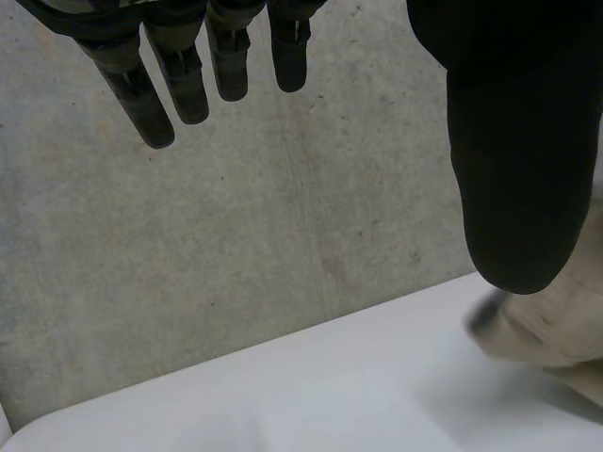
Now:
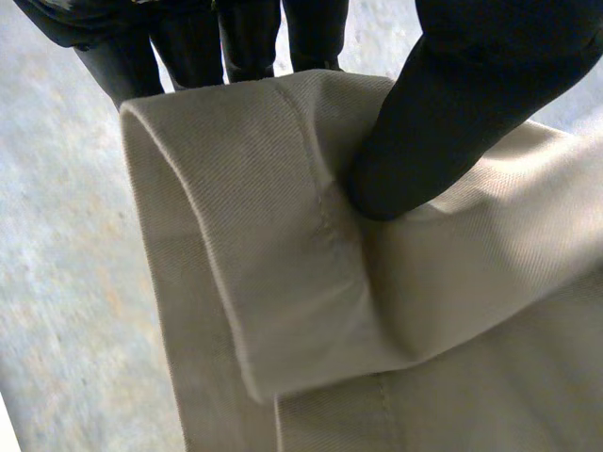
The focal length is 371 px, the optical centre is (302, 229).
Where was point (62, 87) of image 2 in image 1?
out of view
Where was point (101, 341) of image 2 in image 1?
[26, 84]
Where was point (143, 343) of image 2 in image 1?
[80, 102]
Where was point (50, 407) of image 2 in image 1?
out of view
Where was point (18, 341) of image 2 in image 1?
out of view
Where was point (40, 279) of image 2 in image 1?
out of view
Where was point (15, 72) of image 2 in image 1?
out of view
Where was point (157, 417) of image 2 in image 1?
[87, 190]
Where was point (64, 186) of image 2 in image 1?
out of view
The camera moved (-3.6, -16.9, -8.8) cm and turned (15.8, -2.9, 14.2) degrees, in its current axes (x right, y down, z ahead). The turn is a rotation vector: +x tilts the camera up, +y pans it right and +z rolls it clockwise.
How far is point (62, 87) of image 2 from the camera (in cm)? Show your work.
Match in image 1: out of view, so can't triangulate
Estimated depth ≈ 79.4 cm
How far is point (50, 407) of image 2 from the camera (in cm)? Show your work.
Match in image 1: out of view, so can't triangulate
Estimated depth ≈ 66.0 cm
